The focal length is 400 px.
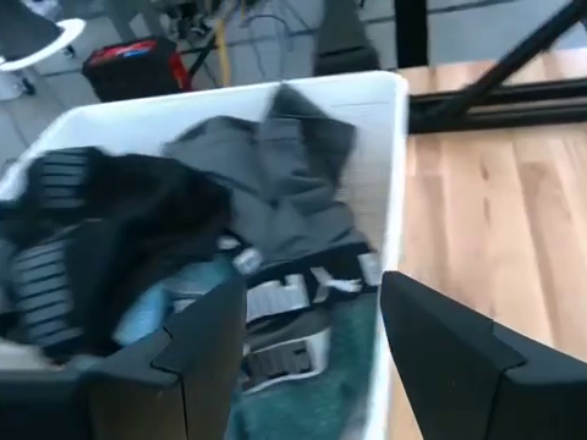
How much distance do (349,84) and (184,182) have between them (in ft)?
0.582

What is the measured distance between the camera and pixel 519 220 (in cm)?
46.7

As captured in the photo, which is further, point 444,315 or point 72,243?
point 72,243

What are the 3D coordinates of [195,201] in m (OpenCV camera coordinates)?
(-0.083, -0.016, 0.333)

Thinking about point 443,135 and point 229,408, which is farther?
point 443,135

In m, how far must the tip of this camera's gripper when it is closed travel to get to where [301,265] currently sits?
0.198

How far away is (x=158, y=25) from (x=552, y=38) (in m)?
2.502

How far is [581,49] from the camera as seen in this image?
2.075 ft

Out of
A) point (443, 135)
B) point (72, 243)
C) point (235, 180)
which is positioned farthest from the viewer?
point (443, 135)

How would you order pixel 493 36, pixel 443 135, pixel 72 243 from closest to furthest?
pixel 72 243 → pixel 443 135 → pixel 493 36

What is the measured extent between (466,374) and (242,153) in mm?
326

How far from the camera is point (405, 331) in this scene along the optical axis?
9.1 cm

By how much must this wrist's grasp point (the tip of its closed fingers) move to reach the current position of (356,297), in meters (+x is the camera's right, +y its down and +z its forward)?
(0.041, 0.039, 0.194)

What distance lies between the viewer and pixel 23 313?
0.252m

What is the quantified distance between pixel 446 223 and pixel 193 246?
32.1 cm

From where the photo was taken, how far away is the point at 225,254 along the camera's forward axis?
0.321 metres

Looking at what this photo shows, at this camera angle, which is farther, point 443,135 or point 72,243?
point 443,135

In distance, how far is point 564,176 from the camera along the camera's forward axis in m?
0.491

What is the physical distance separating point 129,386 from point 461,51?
2.347 metres

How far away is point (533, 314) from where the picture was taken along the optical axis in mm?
396

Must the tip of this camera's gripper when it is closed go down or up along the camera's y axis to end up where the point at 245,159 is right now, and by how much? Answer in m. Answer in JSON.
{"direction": "up", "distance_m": 0.077}

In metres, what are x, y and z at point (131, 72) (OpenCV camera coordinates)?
(-0.870, -0.791, 2.101)

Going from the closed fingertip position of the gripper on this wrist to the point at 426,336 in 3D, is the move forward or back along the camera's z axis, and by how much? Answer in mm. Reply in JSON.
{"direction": "back", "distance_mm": 28}

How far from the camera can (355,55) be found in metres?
0.516

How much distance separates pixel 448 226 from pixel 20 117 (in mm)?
3452

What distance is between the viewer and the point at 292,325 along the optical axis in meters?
0.298

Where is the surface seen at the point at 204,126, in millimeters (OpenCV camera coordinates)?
(-89, -93, 394)
